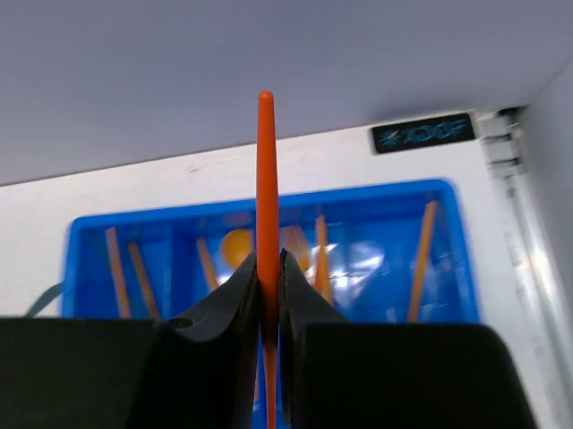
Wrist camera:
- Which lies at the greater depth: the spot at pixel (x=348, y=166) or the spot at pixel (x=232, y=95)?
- The spot at pixel (x=348, y=166) is the more distant one.
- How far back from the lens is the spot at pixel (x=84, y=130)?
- It's about 35.5 cm away.
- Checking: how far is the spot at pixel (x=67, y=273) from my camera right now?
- 31.9 cm, roughly.
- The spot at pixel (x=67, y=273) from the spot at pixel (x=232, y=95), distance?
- It's about 22.4 cm.
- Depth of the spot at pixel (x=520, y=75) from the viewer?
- Roughly 33.3 cm from the viewpoint.
